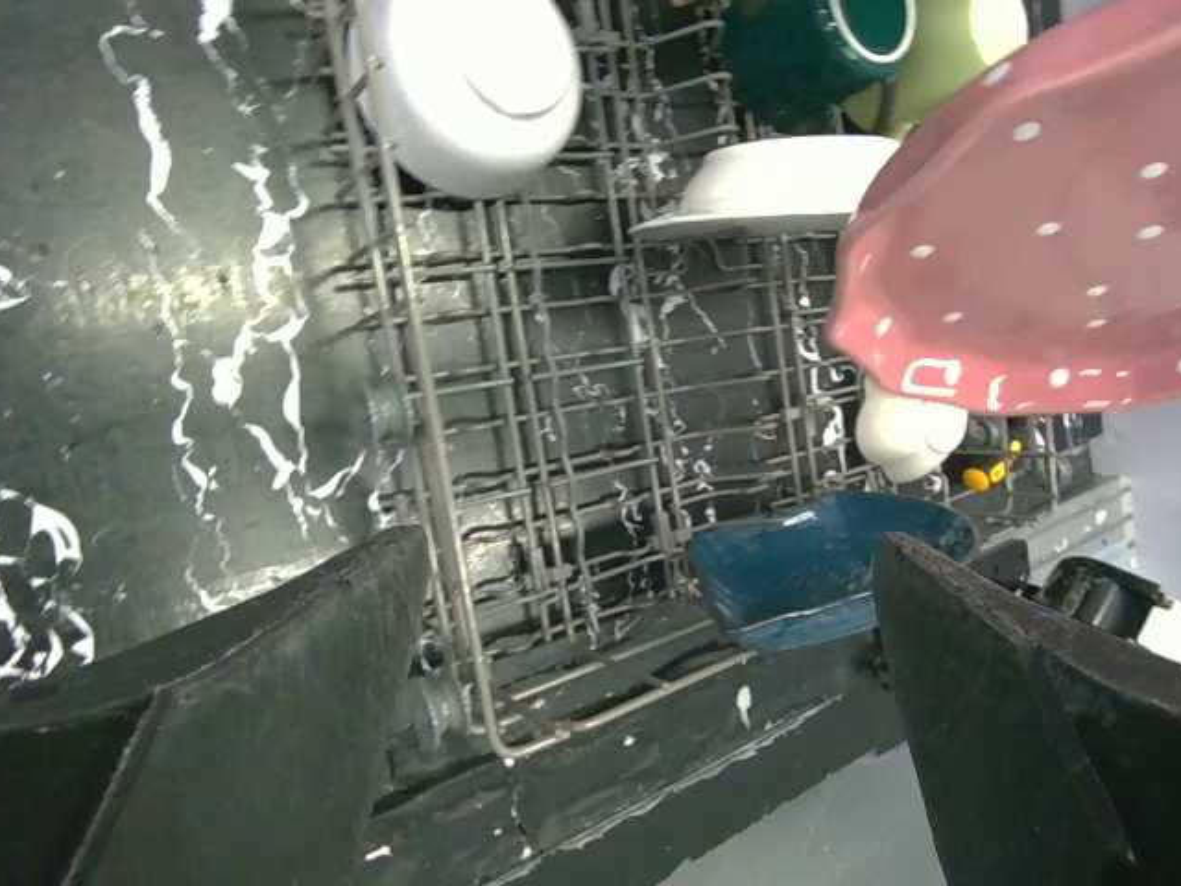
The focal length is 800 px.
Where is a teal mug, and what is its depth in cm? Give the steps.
Location: (812, 50)
Edge pixels: (726, 65), (899, 65)
Size in the image = 899 - 726 = 173 px
Real size ~ 10.4 cm
Depth = focal length * real size / size in the image = 800 * 10.4 / 173 = 48.1 cm
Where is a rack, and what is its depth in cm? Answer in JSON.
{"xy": [611, 407], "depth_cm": 46.5}
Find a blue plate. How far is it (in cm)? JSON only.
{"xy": [785, 563], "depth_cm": 45.2}
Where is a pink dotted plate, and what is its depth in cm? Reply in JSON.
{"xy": [1084, 272], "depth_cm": 22.1}
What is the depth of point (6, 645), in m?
0.31
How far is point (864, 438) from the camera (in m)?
0.57
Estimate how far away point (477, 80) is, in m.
0.34
